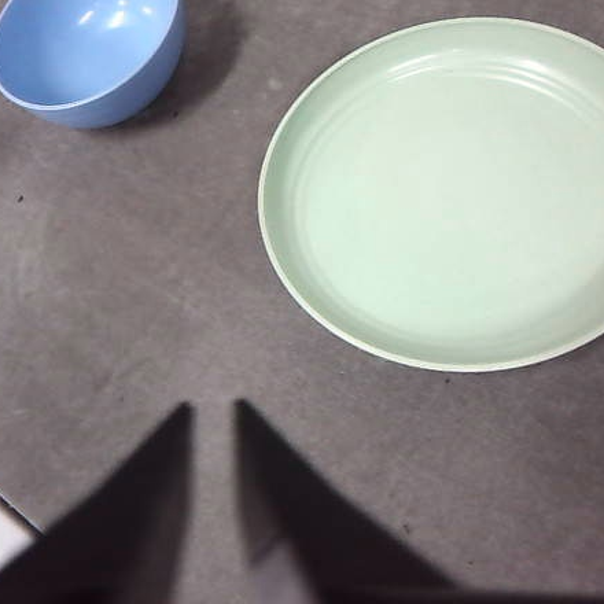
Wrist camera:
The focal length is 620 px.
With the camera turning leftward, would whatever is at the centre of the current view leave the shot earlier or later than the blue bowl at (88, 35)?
earlier
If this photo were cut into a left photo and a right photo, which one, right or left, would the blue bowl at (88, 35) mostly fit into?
left
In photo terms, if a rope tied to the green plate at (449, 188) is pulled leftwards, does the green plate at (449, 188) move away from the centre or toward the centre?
toward the centre
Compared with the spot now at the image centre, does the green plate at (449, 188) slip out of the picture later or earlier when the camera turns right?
later
